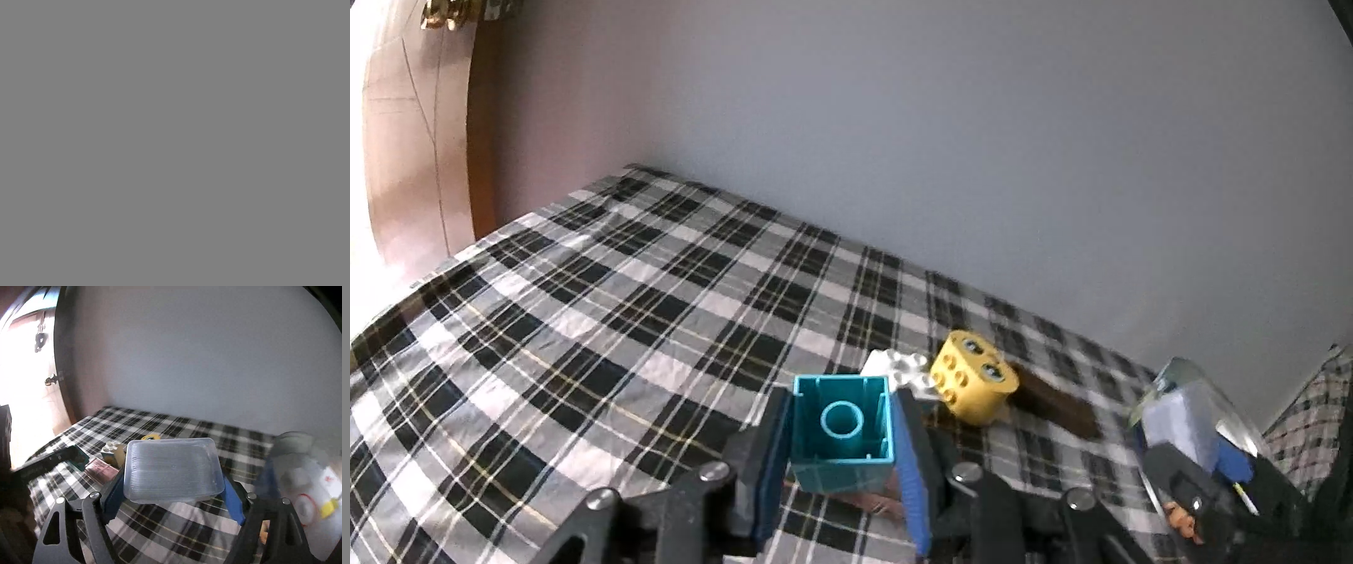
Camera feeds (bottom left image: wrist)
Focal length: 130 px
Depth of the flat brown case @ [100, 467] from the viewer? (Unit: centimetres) 20.3 centimetres
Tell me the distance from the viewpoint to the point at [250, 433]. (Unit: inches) 11.7 inches
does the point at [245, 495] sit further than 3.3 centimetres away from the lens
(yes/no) yes
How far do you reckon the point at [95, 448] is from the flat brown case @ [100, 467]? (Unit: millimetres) 101 millimetres
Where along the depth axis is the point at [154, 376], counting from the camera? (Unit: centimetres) 36.8 centimetres
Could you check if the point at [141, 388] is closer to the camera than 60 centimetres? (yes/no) yes
